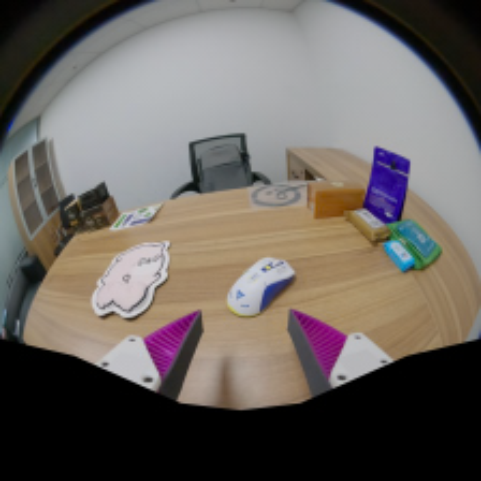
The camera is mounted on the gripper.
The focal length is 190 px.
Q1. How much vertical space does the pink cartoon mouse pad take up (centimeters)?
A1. It stands 1.8 cm high.

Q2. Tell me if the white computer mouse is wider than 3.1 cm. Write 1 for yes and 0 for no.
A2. 1

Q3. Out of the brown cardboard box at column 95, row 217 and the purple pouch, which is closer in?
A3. The purple pouch is nearer.

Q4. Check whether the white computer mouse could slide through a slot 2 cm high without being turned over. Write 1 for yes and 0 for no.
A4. 0

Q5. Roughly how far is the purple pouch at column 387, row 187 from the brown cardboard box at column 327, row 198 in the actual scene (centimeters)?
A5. Estimated: 17.9 cm.

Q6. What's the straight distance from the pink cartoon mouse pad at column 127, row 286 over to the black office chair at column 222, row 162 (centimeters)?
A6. It comes to 102.3 cm.

